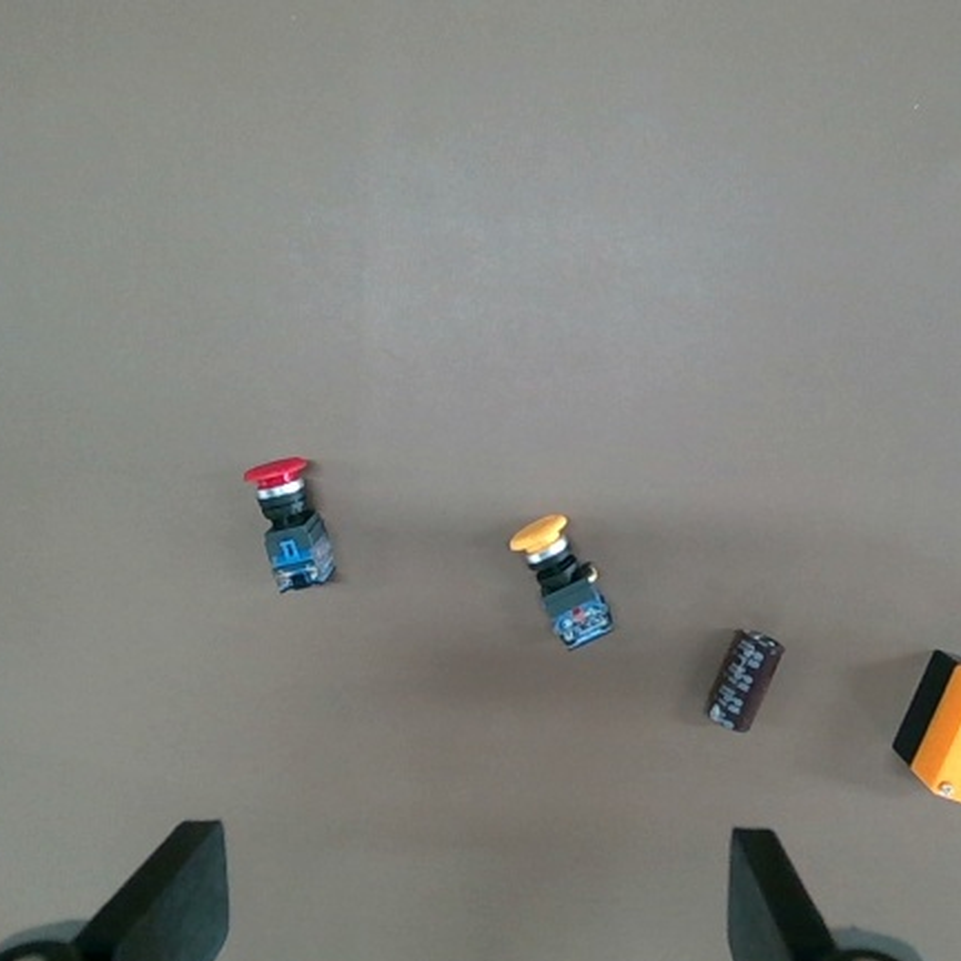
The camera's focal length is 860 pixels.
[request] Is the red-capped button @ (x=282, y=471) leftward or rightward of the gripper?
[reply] left
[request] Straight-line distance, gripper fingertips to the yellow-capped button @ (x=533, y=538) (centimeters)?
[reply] 36.8cm
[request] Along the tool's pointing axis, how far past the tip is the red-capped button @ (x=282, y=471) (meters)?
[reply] 0.365m
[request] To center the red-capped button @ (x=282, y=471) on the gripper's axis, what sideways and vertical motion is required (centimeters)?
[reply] 14.3cm left / 5.7cm up
